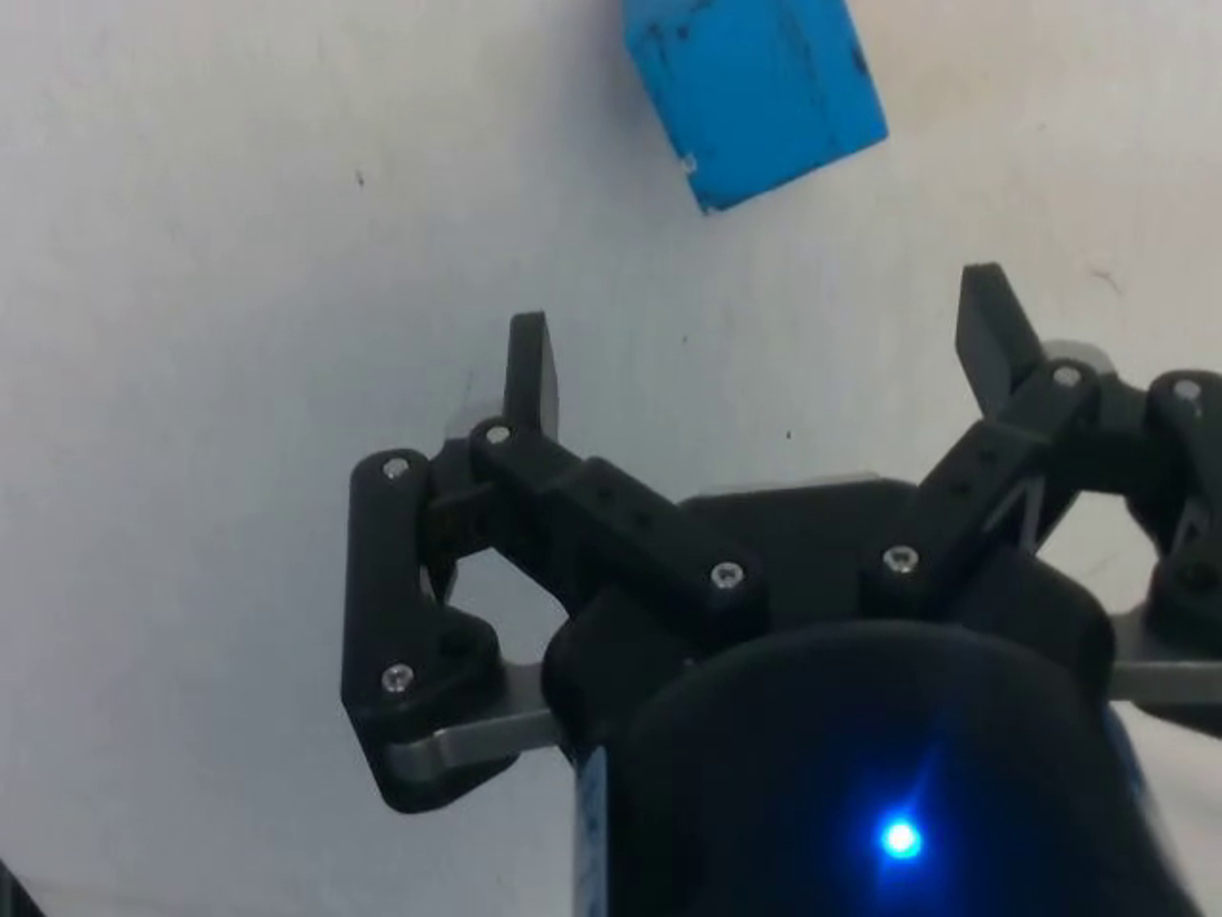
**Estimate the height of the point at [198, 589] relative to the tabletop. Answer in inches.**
About 0.0 in

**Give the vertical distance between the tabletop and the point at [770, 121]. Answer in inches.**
About 4.0 in

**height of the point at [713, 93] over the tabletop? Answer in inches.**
About 4.0 in

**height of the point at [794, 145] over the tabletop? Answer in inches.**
About 4.0 in

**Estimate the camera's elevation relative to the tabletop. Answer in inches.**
About 15.0 in

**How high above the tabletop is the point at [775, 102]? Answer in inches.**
About 4.0 in

